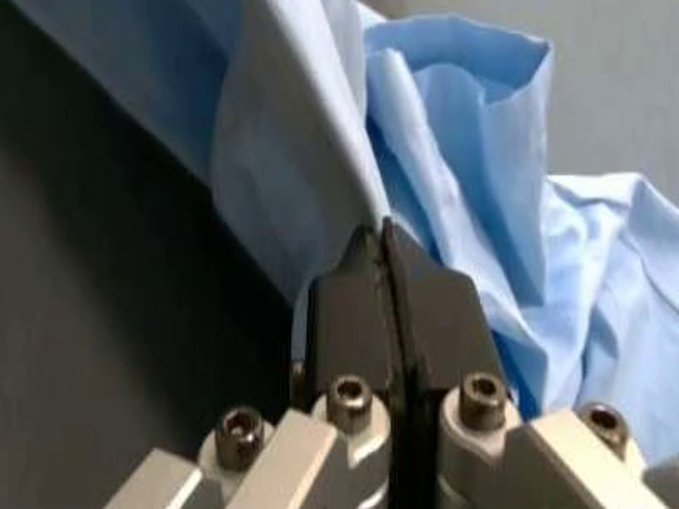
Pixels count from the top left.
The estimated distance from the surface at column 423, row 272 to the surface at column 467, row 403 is 3.5 cm.
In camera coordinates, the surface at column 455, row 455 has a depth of 9.1 cm.
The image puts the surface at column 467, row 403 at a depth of 9.3 cm.
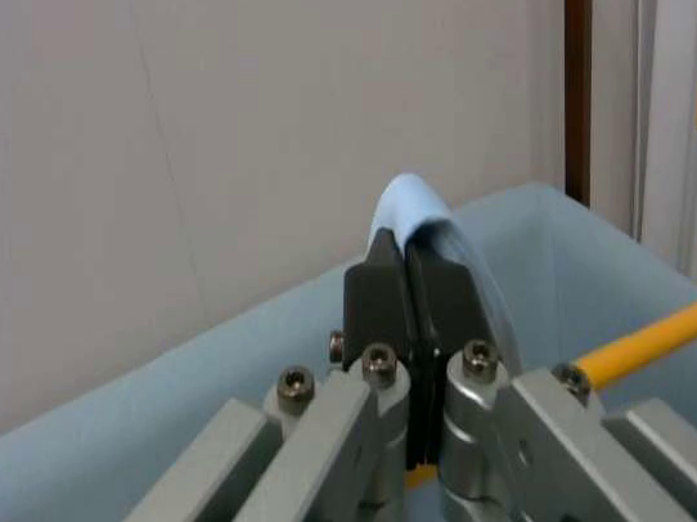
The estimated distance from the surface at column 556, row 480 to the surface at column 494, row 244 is 66.5 cm.
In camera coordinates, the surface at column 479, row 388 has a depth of 9.3 cm.
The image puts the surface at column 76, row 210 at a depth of 51.1 cm.
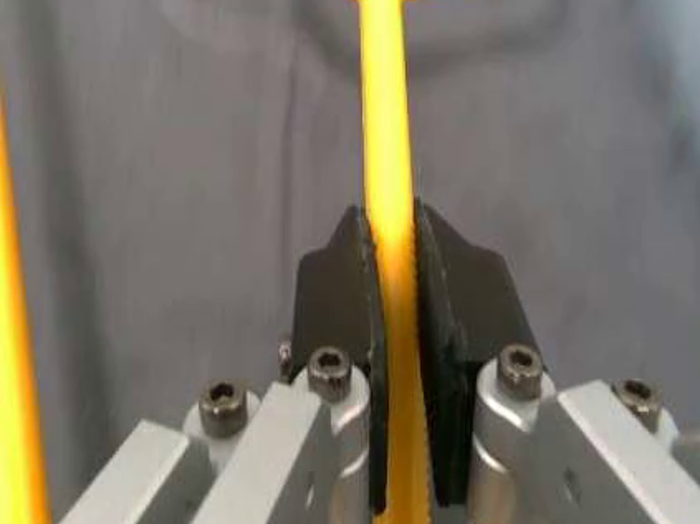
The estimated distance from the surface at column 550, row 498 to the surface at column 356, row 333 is 3.7 cm.
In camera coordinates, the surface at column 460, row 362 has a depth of 9.3 cm.
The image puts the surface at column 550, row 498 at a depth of 7.9 cm.
